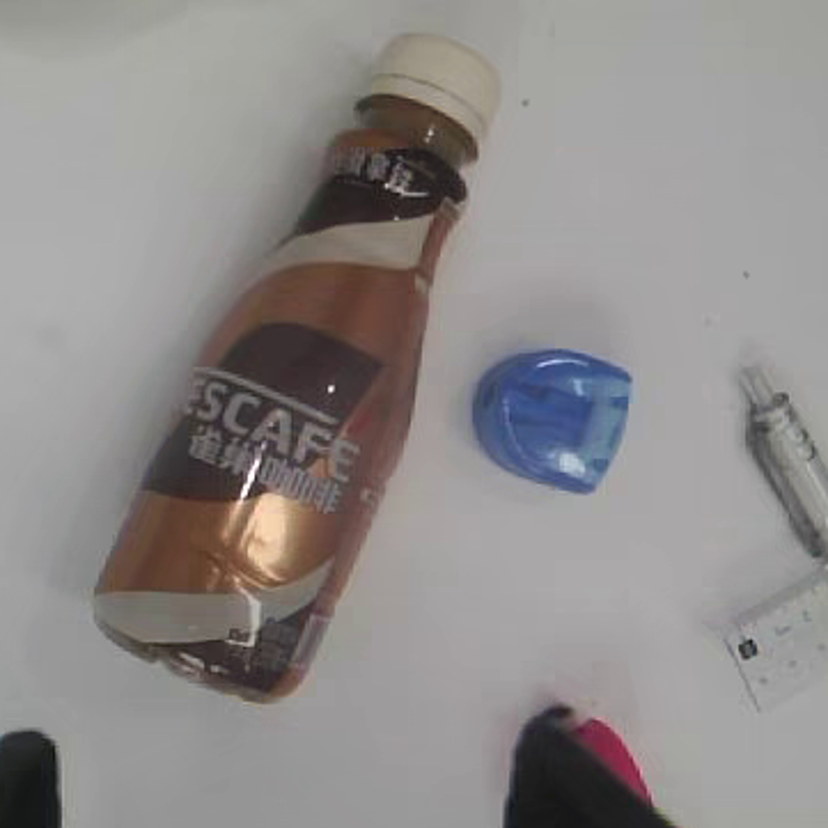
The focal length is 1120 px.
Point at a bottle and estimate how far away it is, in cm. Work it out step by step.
Pixel: (248, 521)
Edges: (181, 674), (458, 46)
Size in the image = sqrt((458 - 181)**2 + (674 - 46)**2) = 686 px
Physical size ~ 16.3 cm
Distance = focal length * physical size / size in the image = 1120 * 16.3 / 686 = 26.6 cm
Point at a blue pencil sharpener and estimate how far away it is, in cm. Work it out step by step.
Pixel: (549, 411)
Edges: (479, 390), (620, 438)
Size in the image = sqrt((620 - 479)**2 + (438 - 390)**2) = 149 px
Physical size ~ 4.1 cm
Distance = focal length * physical size / size in the image = 1120 * 4.1 / 149 = 30.8 cm
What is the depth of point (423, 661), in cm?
32.5
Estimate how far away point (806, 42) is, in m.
0.324
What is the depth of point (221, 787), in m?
0.320
